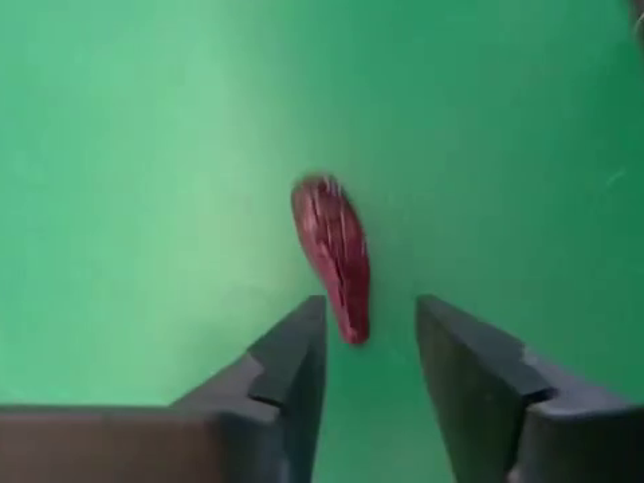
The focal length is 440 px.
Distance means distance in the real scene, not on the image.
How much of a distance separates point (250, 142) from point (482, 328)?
12.7 centimetres

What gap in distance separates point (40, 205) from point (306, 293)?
11.1 centimetres

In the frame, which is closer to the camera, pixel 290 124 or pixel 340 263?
pixel 340 263

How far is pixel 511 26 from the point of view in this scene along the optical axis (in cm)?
19.2

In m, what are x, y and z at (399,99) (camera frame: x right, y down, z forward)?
(0.033, -0.060, 0.185)

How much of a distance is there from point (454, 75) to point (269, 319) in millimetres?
130

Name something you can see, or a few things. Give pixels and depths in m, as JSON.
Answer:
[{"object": "tabletop", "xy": [99, 160], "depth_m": 0.177}, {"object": "eggplant", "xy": [333, 255], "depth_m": 0.150}]

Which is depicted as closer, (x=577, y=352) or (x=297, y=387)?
(x=297, y=387)

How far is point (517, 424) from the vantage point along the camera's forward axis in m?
0.06

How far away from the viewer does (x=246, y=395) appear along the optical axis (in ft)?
0.20

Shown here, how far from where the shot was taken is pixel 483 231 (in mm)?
177

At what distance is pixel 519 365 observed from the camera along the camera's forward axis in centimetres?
6.7

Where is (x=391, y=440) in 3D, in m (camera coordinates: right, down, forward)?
(0.026, 0.076, 0.163)

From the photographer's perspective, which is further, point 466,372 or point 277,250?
point 277,250

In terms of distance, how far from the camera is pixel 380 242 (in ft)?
0.57

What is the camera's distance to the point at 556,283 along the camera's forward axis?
6.86 inches

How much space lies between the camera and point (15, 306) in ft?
0.55
